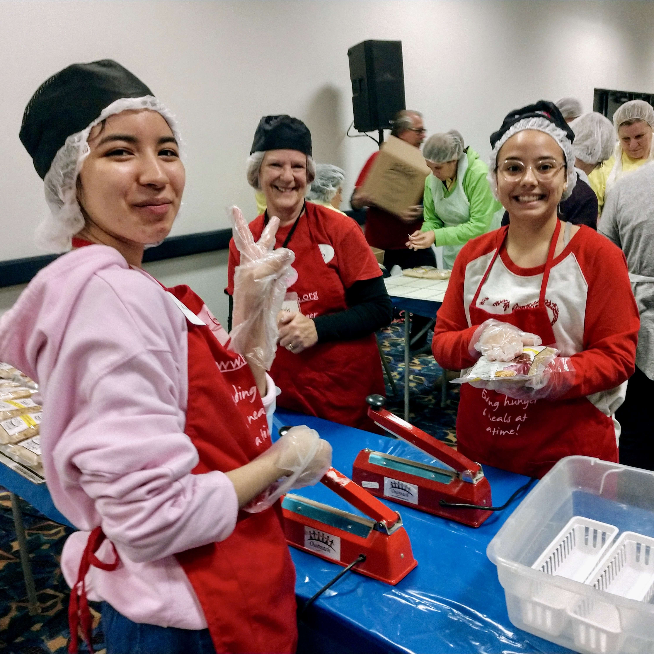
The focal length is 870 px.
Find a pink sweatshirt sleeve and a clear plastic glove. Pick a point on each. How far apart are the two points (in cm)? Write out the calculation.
Pink sweatshirt sleeve: at (134, 426), depth ≈ 101.7 cm
Clear plastic glove: at (258, 290), depth ≈ 130.5 cm
Difference across the image ≈ 20.9 cm
Depth difference = 130.5 - 101.7 = 28.8 cm
Total distance = √(difference across the image² + depth difference²) = √(20.9² + 28.8²) = 35.6 cm
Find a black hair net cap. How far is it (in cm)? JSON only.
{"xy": [73, 106], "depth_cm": 114.4}
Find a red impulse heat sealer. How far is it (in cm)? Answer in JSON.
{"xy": [422, 475], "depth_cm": 154.0}
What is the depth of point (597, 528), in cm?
140.9
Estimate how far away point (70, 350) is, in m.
1.019
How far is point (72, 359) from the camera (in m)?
1.023
